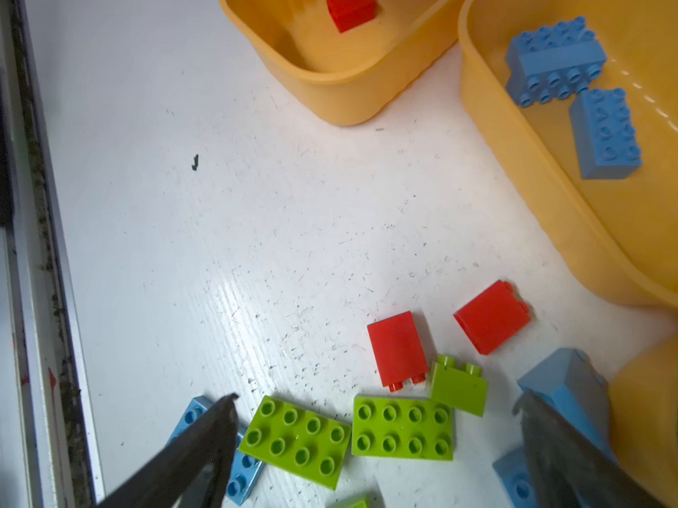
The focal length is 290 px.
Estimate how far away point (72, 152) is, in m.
0.280
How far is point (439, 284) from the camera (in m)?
0.219
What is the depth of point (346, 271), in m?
0.227
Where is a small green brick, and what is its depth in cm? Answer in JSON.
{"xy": [295, 439], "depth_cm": 18.3}
